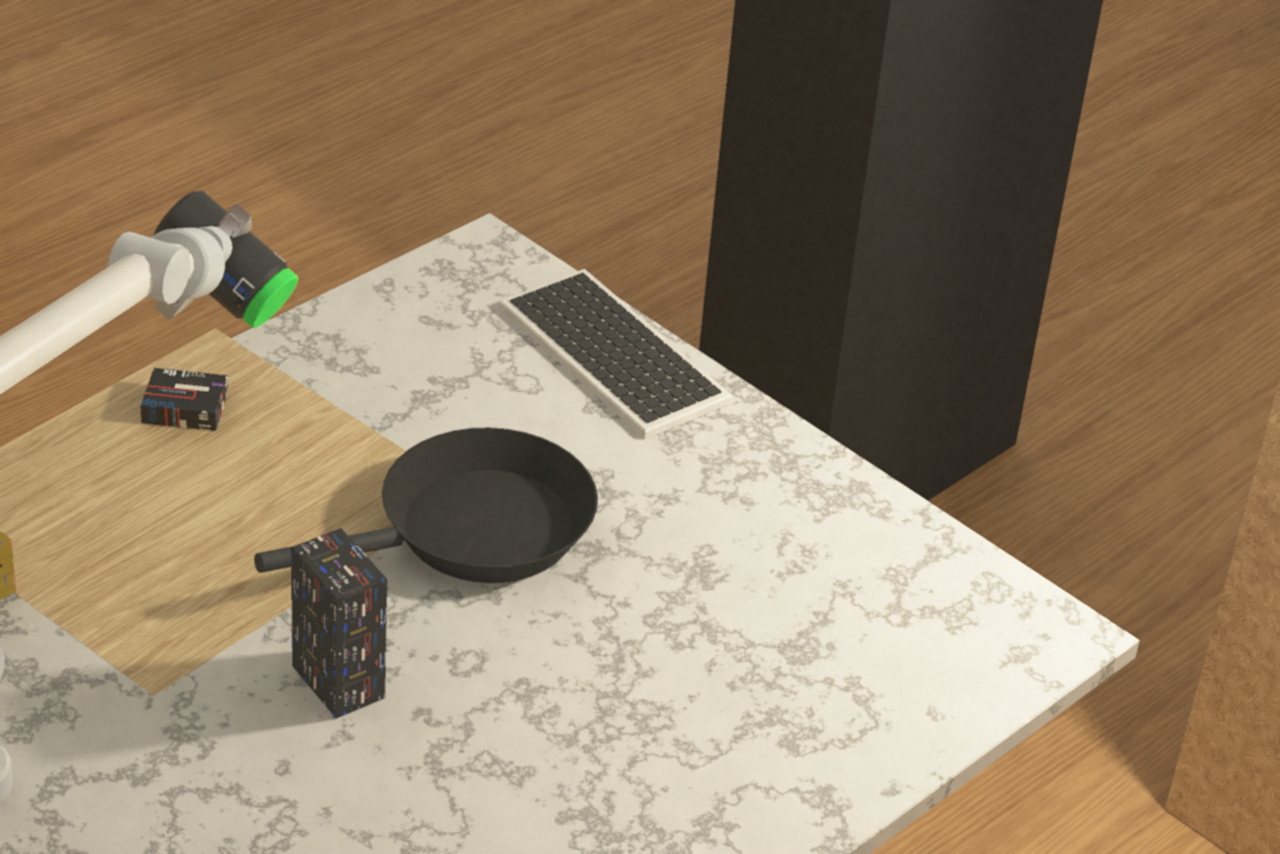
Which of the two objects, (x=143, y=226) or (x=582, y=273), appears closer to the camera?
(x=582, y=273)

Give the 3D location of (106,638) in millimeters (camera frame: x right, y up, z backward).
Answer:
(-562, -223, -2981)

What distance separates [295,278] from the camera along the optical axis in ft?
9.856

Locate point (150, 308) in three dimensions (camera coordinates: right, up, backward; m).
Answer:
(-0.827, 0.200, -4.779)

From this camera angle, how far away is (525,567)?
3.062 metres

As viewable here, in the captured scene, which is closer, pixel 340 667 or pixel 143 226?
pixel 340 667

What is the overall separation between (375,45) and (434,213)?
0.578 metres

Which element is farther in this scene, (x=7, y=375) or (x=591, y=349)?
(x=591, y=349)

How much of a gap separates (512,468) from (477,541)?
12.9cm

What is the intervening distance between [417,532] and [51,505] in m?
0.407

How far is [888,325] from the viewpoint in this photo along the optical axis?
4.145 m

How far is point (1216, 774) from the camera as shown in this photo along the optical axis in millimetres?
3916

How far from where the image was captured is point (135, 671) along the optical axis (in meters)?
2.945

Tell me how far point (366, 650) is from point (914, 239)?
1.460m

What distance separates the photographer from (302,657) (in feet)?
9.626

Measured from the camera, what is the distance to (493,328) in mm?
3452

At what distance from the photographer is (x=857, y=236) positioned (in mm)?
3956
